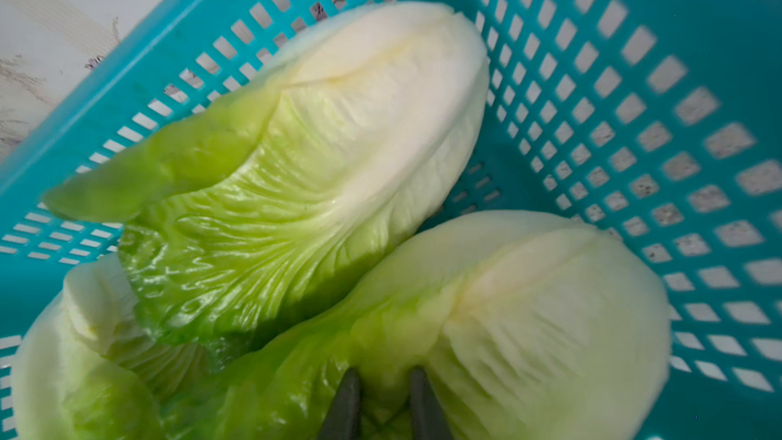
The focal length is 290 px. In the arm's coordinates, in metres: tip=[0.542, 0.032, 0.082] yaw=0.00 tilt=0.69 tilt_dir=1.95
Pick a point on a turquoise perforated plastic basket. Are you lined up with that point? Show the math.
Turquoise perforated plastic basket: pixel (705, 143)
Going straight down, the gripper lands at: (385, 385)
Gap right in the image ≈ 0.088 m
Gap up in the image ≈ 0.065 m
Image right, in the arm's axes = (cos(yaw), sin(yaw)) = (cos(0.00), sin(0.00)) = (1.000, 0.000)
Image up, in the arm's axes = (-sin(yaw), cos(yaw)) = (0.000, 1.000)
Move = gap right × image right + gap up × image up = 0.088 × (1.000, 0.000) + 0.065 × (0.000, 1.000) = (0.088, 0.065) m
New position = tip + move = (0.542, 0.032) + (0.088, 0.065) = (0.630, 0.097) m
Distance to move = √(0.088² + 0.065²) = 0.109 m
Lined up (within 0.02 m)? 0.109 ≥ 0.02, so no
